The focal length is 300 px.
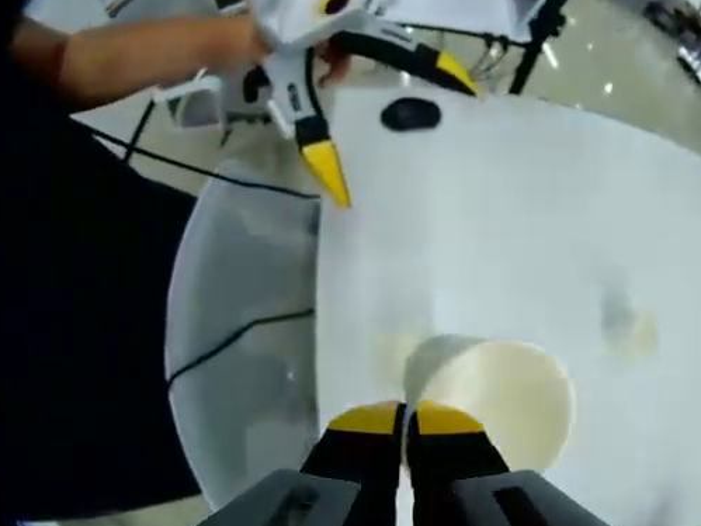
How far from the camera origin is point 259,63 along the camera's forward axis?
191mm

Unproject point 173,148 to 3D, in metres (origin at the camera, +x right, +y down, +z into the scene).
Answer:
(-1.011, -0.625, 1.361)

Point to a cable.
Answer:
(238, 334)

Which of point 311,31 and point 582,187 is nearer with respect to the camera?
point 311,31

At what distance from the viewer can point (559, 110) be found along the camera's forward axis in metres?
0.43

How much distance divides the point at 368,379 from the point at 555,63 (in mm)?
2436

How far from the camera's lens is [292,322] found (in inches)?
16.12

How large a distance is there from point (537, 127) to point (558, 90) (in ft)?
5.50

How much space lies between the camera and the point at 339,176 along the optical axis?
0.20 metres

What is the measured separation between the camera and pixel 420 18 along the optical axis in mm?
345

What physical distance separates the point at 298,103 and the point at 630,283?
54.6cm

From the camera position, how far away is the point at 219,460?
274 millimetres

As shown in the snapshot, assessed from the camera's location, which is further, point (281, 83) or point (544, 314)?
point (544, 314)

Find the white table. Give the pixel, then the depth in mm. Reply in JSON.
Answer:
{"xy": [528, 210], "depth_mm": 393}

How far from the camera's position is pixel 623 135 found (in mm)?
399

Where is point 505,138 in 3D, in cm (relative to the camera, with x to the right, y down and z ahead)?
(25.5, -21.7, 42.8)

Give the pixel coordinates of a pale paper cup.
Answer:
(493, 393)

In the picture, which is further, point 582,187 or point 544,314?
point 582,187

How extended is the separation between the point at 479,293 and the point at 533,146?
0.932 feet

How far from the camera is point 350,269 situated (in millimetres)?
410
